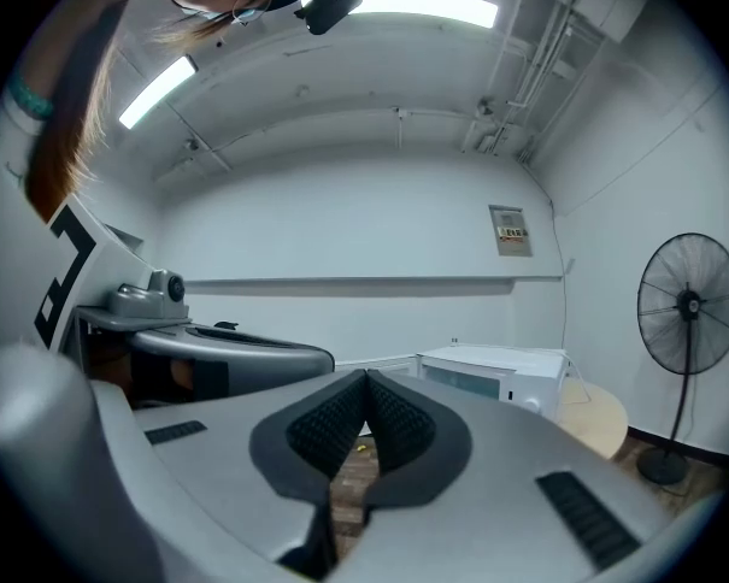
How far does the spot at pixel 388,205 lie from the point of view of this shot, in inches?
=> Approximately 62.6 inches.
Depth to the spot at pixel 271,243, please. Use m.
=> Around 1.647 meters.
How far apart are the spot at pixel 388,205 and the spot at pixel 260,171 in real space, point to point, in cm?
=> I'd say 168.3 centimeters.
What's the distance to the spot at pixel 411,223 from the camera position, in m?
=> Looks like 1.545 meters.
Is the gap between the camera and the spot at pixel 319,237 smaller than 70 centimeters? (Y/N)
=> N
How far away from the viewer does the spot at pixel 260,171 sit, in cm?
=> Close to 182.6 centimeters.
